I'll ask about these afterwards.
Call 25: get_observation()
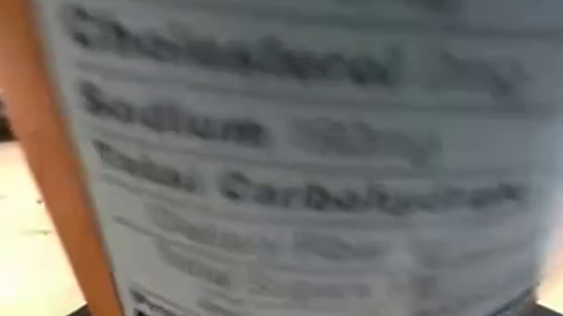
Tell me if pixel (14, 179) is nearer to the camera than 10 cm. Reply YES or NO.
NO
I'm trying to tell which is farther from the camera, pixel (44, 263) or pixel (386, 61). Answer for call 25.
pixel (44, 263)
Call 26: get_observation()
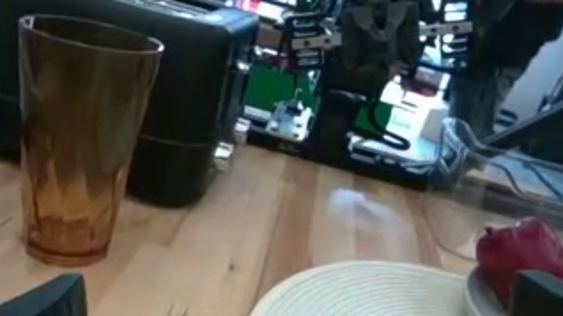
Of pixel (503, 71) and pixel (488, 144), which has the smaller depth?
pixel (488, 144)
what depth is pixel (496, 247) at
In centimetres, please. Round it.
roughly 49 cm
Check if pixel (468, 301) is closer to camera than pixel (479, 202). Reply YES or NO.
YES
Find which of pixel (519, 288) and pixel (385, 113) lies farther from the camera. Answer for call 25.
pixel (519, 288)
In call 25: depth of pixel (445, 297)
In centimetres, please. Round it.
roughly 6 cm
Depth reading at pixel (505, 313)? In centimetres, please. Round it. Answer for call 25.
roughly 7 cm
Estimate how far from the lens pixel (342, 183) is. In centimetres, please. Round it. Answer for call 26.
roughly 73 cm
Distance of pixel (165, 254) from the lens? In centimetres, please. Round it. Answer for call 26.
roughly 45 cm
